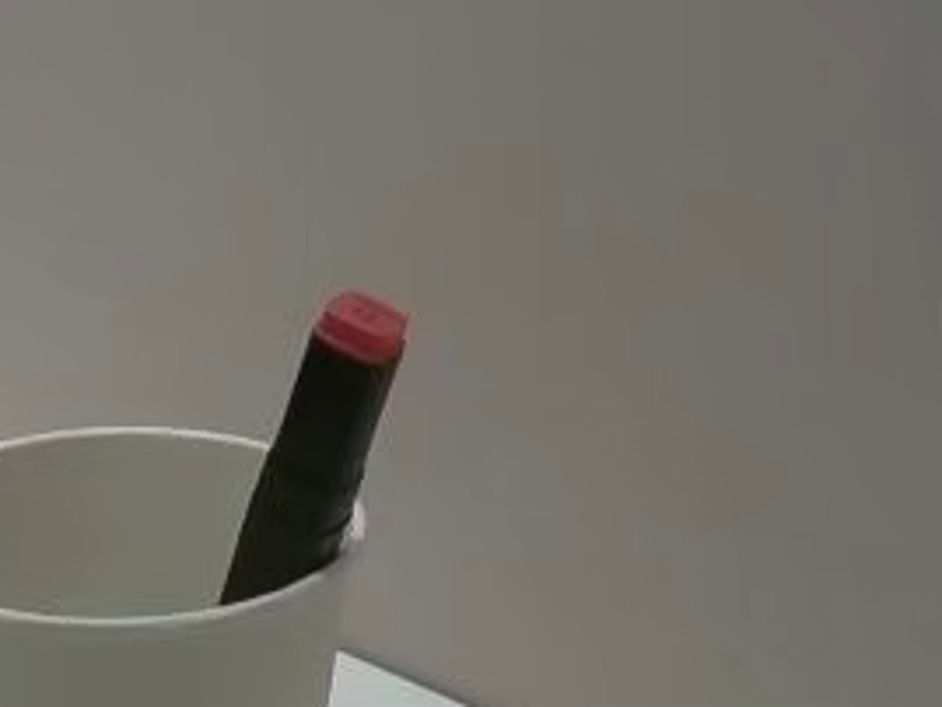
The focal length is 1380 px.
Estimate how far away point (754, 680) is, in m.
0.332
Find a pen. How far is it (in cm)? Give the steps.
Location: (313, 467)
Opposite edges: (273, 591), (370, 299)
Size in pixels = √((370 − 273)² + (591 − 299)²) = 308 px
True size ≈ 5.2 cm
Distance from the camera = focal length × true size / size in pixels = 1380 × 5.2 / 308 = 23.3 cm
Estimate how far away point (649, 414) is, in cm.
32.9
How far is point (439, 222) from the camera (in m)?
0.354
